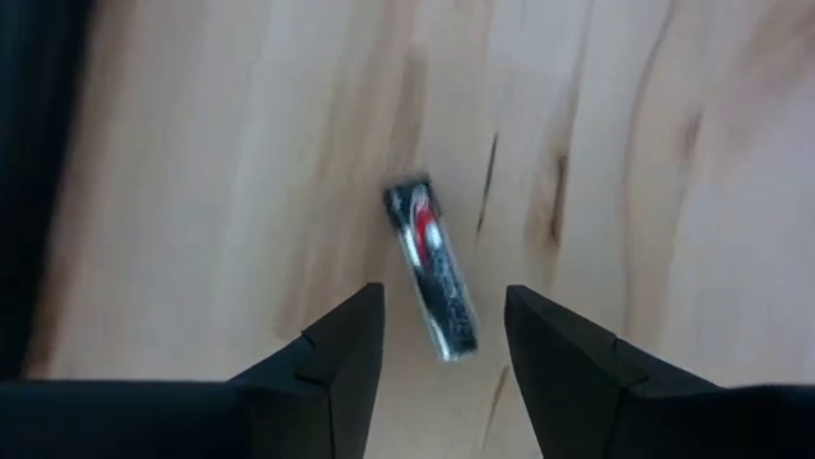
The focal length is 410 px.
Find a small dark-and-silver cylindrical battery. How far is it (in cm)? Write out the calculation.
Location: (433, 284)
Edges: (403, 181), (464, 356)
Apparent size = sqrt((464 - 403)**2 + (356 - 181)**2) = 185 px
Real size ~ 5.0 cm
Depth = focal length * real size / apparent size = 410 * 5.0 / 185 = 11.1 cm
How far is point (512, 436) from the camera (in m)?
0.118
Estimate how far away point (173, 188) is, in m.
0.122
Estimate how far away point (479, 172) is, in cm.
12.0
